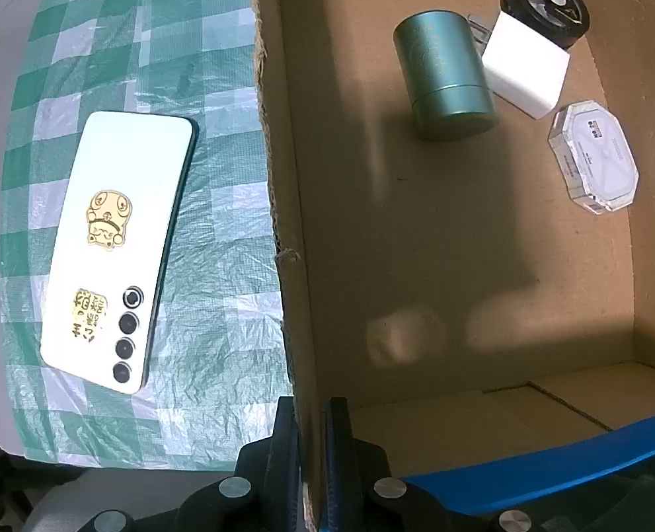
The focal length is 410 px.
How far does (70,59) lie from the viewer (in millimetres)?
209

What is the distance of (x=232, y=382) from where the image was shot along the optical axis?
209 mm

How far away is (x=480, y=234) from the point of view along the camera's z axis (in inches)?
8.36

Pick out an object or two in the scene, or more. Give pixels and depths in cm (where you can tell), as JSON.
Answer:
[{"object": "cardboard box", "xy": [285, 188]}, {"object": "green tin", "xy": [445, 73], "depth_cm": 17.3}, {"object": "phone", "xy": [118, 249], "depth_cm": 20.4}]

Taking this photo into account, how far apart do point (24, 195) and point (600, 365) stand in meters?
0.387

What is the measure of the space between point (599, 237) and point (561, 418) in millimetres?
125

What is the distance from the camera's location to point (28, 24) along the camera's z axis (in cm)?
20.8

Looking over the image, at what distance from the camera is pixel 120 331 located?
20.3 centimetres

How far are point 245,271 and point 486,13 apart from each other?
0.226 m

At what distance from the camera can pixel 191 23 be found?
211 mm

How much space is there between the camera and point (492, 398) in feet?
0.635

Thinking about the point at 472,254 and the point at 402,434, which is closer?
the point at 402,434

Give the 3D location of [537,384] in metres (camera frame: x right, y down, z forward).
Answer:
(0.119, 0.064, 0.199)

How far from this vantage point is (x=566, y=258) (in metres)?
0.214

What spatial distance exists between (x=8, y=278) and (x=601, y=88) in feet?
1.376

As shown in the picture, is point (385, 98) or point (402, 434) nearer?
point (402, 434)

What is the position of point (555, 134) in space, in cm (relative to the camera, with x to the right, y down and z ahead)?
(13.5, -8.1, 20.5)
